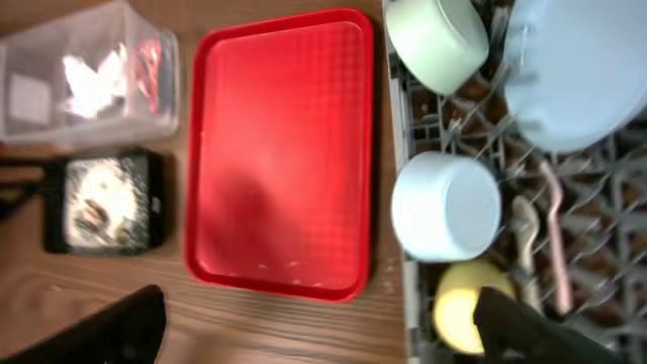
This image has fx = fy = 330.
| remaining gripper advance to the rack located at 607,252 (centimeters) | 20.8 |
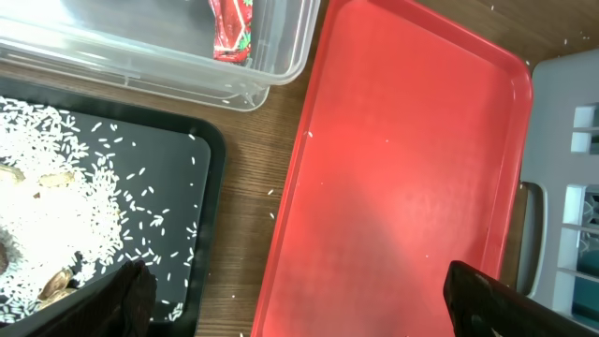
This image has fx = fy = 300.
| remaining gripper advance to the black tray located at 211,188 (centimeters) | 16.3 |
